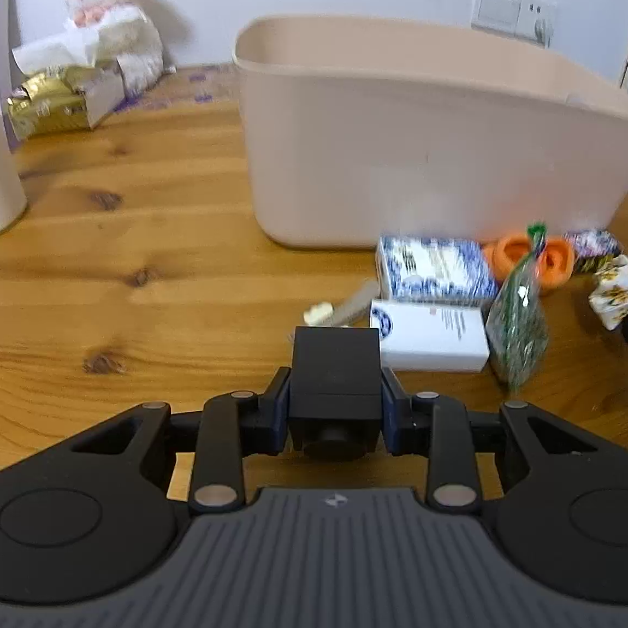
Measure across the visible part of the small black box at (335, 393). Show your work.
True span ≈ 4.9 cm
Endpoints: (335, 327), (335, 459)
Apparent span = 459 − 327 = 132 px
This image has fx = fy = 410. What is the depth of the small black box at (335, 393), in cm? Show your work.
Depth = focal length × true span ÷ apparent span = 410 × 4.9 ÷ 132 = 15.2 cm
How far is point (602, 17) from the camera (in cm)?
54.8
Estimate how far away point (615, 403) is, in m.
0.183
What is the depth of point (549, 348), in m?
0.210
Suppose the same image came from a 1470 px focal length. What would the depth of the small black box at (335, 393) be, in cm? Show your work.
Depth = focal length × true span ÷ apparent span = 1470 × 4.9 ÷ 132 = 54.6 cm
